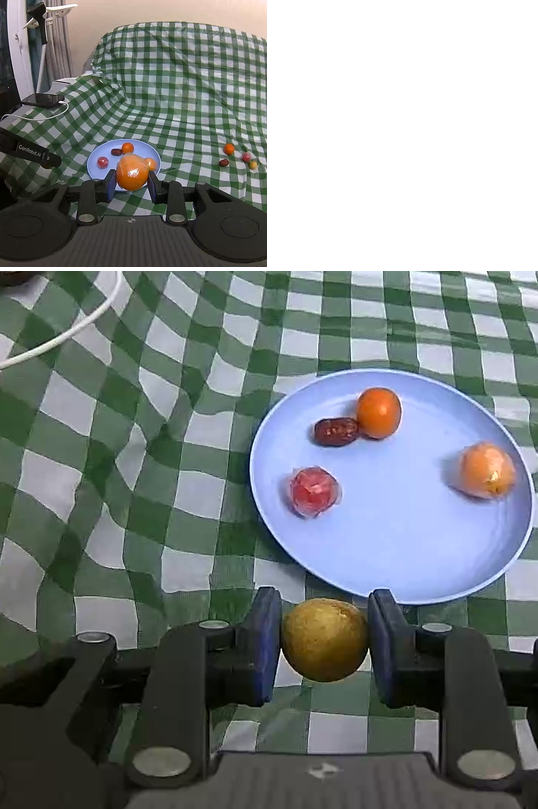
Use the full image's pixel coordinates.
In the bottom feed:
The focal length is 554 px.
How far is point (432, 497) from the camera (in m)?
0.384
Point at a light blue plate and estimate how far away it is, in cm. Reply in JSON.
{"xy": [404, 559], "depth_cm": 35.2}
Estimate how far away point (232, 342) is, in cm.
44.3
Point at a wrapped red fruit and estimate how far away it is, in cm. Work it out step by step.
Location: (312, 492)
Edges: (291, 509), (330, 473)
Span in pixels = sqrt((330 - 291)^2 + (509 - 473)^2) = 53 px
Physical span ≈ 3.4 cm
Distance = focal length * physical span / span in pixels = 554 * 3.4 / 53 = 35.5 cm
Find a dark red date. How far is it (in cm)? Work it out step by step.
Location: (337, 432)
Edges: (311, 434), (360, 430)
Span in pixels = sqrt((360 - 311)^2 + (434 - 430)^2) = 49 px
Physical span ≈ 3.5 cm
Distance = focal length * physical span / span in pixels = 554 * 3.5 / 49 = 39.6 cm
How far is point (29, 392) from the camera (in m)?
0.256
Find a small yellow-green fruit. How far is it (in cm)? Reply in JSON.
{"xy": [325, 639], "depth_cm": 12.2}
